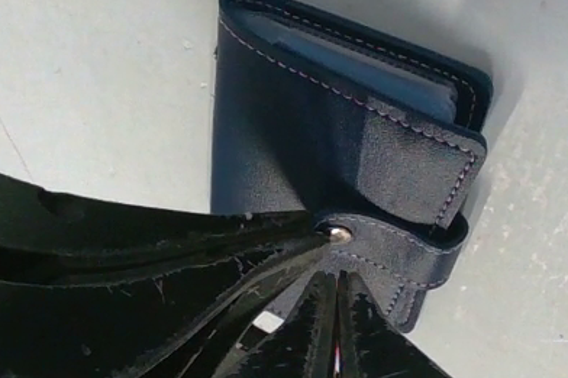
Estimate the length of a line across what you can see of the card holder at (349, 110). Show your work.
Real span: about 7.3 cm
Opposite edges: (214, 115), (461, 208)
Apparent span = sqrt((461 - 214)^2 + (208 - 115)^2) = 264 px
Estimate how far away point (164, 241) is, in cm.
12.8
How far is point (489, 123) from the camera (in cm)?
15.5
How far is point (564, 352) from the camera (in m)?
0.189
